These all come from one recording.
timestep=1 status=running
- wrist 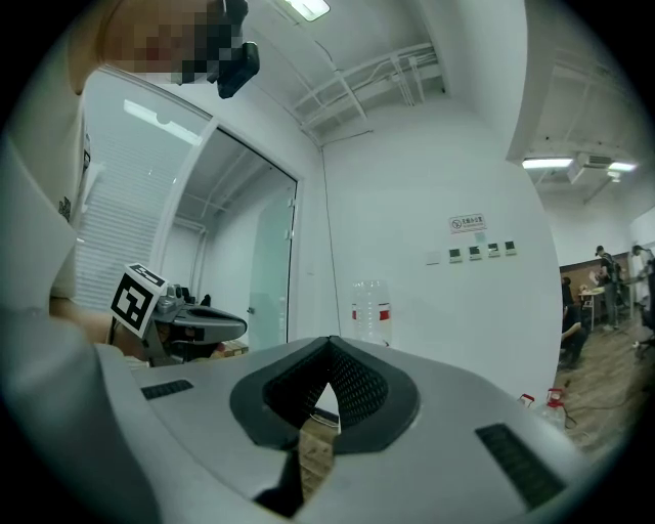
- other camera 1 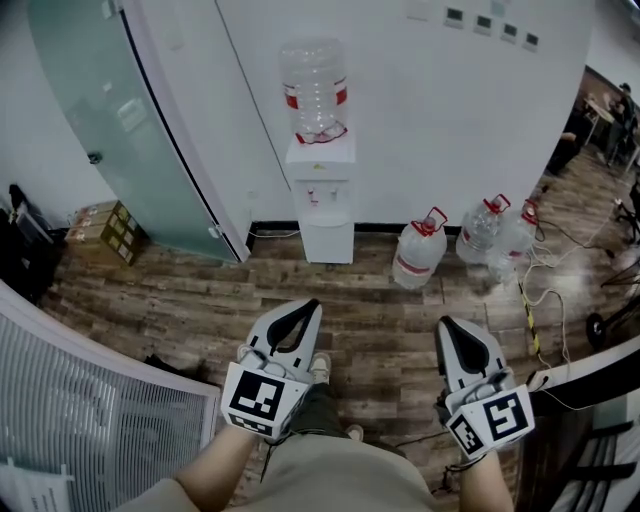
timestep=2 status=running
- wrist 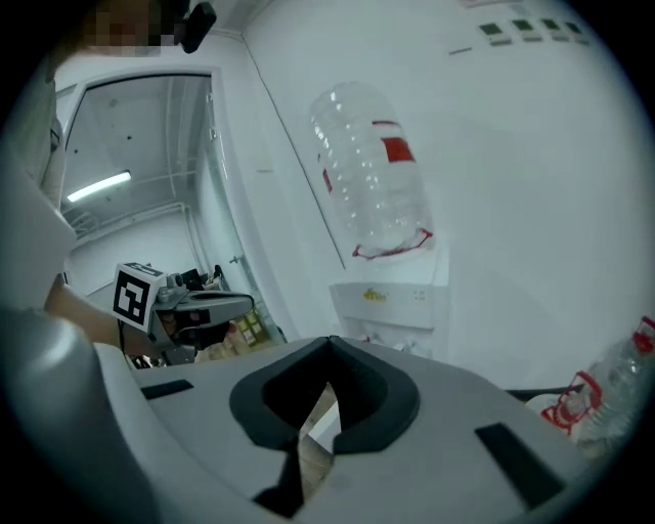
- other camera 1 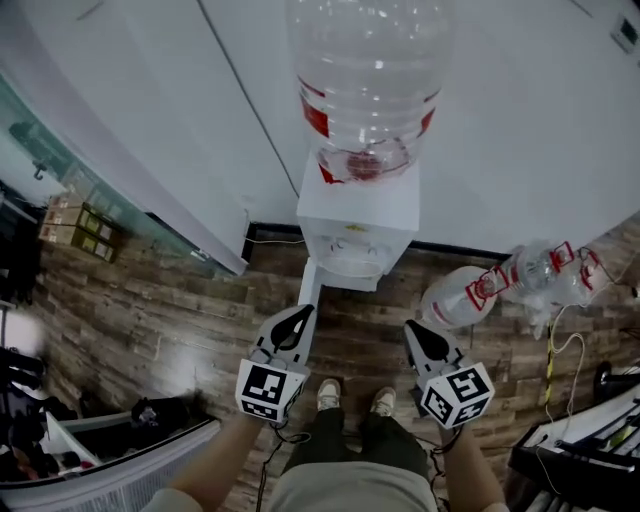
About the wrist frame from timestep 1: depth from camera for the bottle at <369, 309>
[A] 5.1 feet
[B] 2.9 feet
[B]

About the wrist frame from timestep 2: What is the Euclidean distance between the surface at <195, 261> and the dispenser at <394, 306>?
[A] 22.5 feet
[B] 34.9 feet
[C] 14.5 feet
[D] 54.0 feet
[C]

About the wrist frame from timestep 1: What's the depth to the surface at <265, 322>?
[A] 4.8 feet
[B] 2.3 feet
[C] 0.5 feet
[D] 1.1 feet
[A]

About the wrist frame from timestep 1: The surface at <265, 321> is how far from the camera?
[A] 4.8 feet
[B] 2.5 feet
[A]

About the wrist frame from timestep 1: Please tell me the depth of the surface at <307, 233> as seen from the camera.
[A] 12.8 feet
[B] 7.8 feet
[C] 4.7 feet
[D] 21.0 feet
[C]

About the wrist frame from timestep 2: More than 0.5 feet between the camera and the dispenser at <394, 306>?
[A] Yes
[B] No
[A]

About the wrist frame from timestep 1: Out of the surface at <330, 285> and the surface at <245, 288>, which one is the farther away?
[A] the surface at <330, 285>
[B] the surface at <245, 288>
[B]

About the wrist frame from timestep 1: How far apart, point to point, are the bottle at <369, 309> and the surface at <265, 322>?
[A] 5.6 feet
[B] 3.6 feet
[B]

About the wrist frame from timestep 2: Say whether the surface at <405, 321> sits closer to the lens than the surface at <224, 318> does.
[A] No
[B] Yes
[A]

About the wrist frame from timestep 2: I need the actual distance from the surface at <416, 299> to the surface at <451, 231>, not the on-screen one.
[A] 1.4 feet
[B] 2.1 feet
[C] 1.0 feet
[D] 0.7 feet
[C]

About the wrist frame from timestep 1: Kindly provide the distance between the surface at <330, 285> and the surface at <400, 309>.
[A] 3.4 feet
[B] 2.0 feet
[B]

